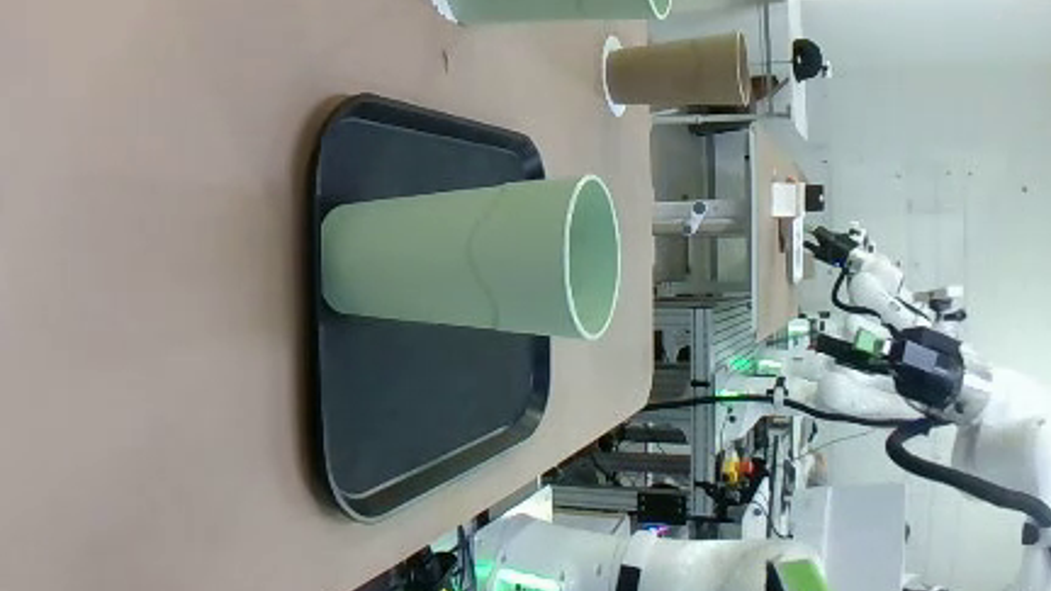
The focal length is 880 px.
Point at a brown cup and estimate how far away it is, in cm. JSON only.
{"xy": [697, 71], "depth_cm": 96.3}
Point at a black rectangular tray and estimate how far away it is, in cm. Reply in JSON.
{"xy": [422, 400], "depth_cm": 61.8}
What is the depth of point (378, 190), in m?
0.55
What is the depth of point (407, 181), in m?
0.59
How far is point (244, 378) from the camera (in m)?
0.44
